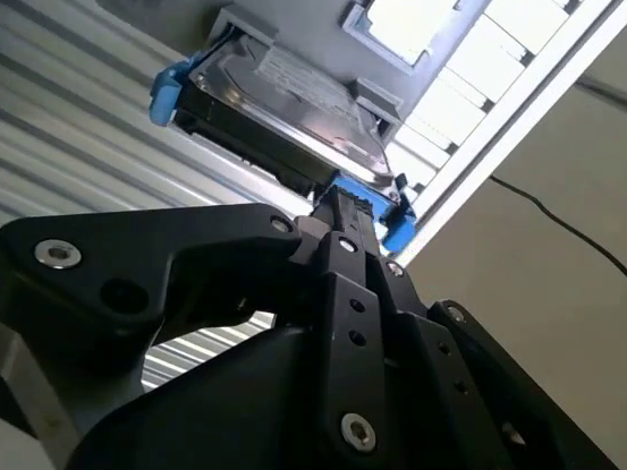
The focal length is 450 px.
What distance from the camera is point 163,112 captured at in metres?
0.164

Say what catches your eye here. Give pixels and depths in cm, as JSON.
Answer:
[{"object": "disk", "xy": [286, 109], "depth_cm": 19.1}]

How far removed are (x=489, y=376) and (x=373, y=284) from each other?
3.5cm

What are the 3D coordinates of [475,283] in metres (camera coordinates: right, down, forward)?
(0.507, 0.152, 1.374)

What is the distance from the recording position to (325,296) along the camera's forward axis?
0.293 feet

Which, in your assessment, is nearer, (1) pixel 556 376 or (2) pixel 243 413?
(2) pixel 243 413

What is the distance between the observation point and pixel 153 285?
7.3cm

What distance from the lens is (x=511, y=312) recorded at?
1.430 meters

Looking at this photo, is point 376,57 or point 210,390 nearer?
point 210,390

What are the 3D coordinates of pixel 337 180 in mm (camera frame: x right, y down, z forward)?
(10, -23, 186)

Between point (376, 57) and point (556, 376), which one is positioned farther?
point (556, 376)

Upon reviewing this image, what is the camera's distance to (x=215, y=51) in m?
0.210

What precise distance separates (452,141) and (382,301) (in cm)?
26.2

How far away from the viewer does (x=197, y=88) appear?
0.554ft

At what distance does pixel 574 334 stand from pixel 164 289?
5.564 ft

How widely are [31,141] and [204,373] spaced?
0.348 meters

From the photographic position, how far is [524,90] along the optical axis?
1.037 ft

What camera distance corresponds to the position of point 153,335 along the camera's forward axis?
2.72 inches
